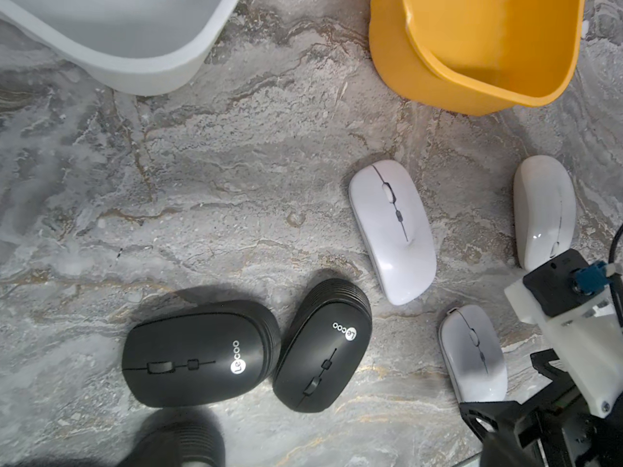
Does the gripper undershoot the yellow storage box @ (470, 53) with its fingertips when it advances 20 inches in its pointing direction? (Y/N) Answer: N
in this photo, which way does the yellow storage box @ (470, 53) have to slide to end up at the black mouse @ (325, 346): right or left? Answer: left
Judging by the camera view, is the white mouse @ (386, 203) within 14 inches of the gripper's fingertips, straight-line? (Y/N) Answer: Y
To place the black mouse @ (325, 346) at the yellow storage box @ (470, 53), would a person move it down or up in the picture? Answer: up
